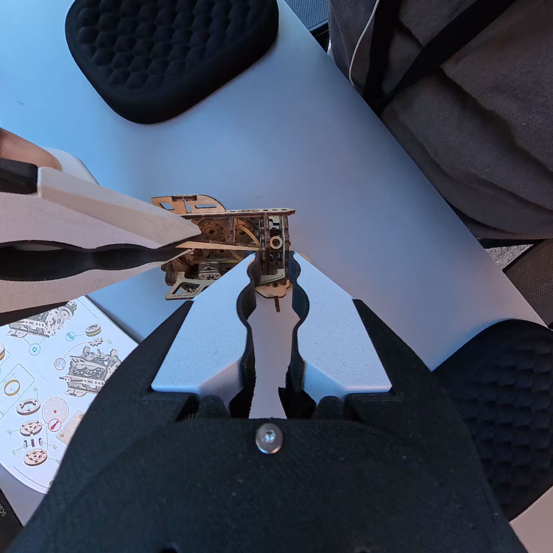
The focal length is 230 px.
Between the spot at (523, 170) and the spot at (71, 235), which is further from where the shot was taken?
=> The spot at (523, 170).
What is the depth value of the spot at (138, 107)? A rough figure will do.
=> 20 centimetres.
Is the spot at (200, 429) more remote from the camera than the spot at (190, 147)?
=> No.
